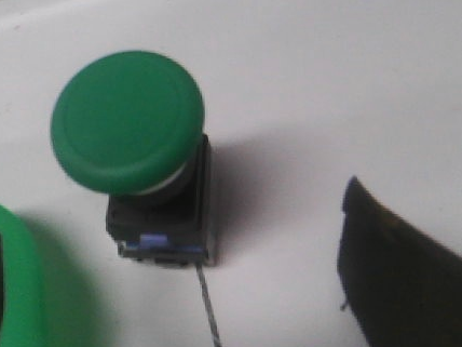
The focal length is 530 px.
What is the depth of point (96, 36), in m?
0.241
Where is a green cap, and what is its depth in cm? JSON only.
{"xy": [128, 116], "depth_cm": 12.6}
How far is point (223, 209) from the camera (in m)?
0.184
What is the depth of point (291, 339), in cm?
15.9
